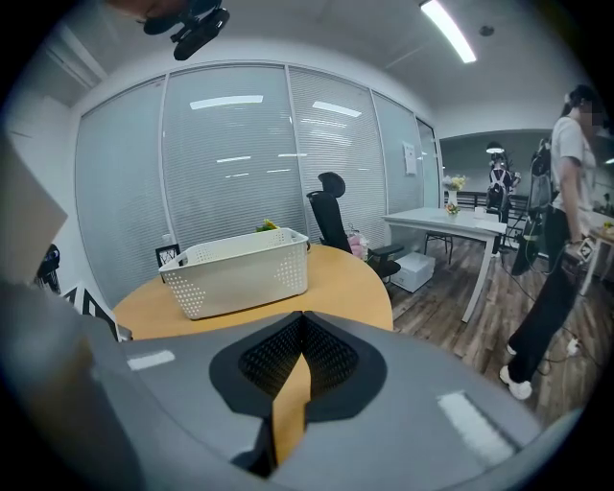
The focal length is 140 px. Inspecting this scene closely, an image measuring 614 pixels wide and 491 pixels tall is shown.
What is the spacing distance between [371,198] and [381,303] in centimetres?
145.2

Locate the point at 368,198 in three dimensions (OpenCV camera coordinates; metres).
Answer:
(0.684, -0.482, 1.455)

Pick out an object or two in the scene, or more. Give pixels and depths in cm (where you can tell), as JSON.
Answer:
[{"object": "container", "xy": [240, 268], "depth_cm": 28.1}, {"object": "person", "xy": [565, 191]}, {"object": "office chair", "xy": [336, 216], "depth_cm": 77.8}]

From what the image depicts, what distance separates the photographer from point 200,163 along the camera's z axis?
0.834m

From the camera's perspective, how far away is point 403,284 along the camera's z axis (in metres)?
1.280

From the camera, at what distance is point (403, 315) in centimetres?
100.2

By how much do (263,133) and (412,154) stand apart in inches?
80.49

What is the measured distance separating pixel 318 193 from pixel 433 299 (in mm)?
1421

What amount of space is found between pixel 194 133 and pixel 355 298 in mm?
1390

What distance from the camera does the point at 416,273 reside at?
1143mm

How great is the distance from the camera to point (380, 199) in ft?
5.013

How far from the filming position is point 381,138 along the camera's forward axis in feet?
4.484

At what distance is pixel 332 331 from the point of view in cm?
7.6

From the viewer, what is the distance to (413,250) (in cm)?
205.5

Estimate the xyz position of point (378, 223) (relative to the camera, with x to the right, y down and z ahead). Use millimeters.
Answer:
(855, -221, 1586)

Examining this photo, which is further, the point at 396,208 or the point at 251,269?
the point at 396,208

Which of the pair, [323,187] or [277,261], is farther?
[323,187]

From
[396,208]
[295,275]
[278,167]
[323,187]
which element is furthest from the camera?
[396,208]
